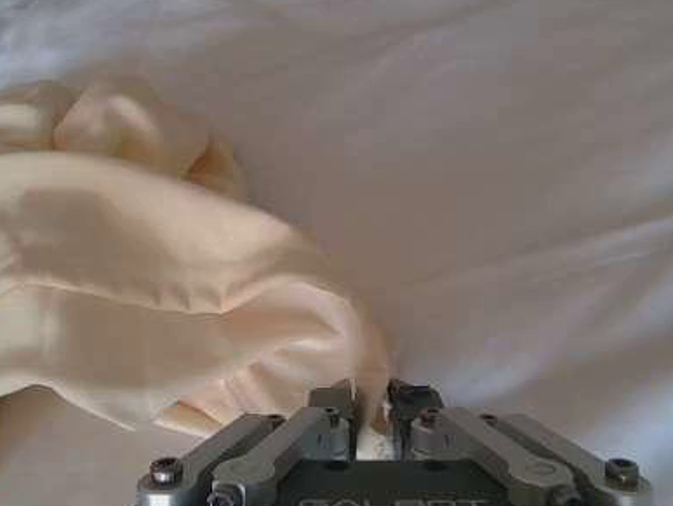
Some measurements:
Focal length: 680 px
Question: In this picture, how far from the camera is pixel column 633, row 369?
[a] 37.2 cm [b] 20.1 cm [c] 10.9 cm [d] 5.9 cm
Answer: [b] 20.1 cm

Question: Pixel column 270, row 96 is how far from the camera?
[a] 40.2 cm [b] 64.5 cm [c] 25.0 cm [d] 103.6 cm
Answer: [a] 40.2 cm

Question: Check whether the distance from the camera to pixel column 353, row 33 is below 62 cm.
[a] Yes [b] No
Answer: [a] Yes

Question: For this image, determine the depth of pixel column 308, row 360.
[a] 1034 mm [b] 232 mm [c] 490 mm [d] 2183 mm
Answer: [b] 232 mm

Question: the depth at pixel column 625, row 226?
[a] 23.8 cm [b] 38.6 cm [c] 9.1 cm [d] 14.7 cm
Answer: [a] 23.8 cm

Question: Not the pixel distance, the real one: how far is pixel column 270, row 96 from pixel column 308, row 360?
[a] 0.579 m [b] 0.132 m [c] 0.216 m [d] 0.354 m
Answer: [c] 0.216 m

